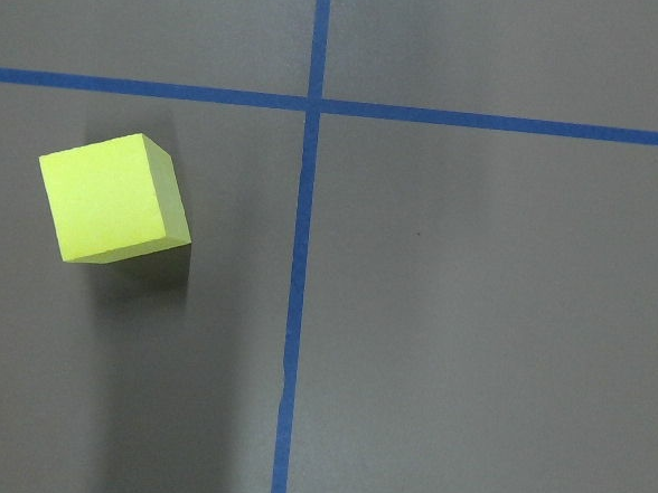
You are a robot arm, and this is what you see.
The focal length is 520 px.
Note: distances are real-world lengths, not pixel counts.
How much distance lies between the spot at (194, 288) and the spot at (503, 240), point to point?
Close to 21.7 centimetres.

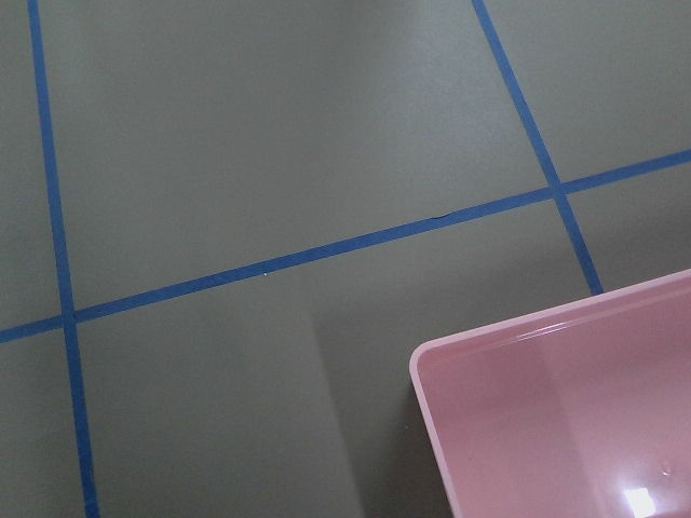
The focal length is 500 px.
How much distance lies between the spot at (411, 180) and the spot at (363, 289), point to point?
Close to 10.1 centimetres.

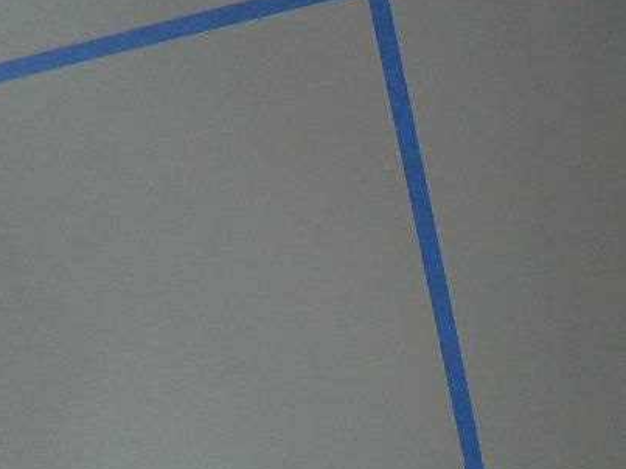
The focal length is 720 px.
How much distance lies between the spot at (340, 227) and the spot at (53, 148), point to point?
Close to 16.1 centimetres.

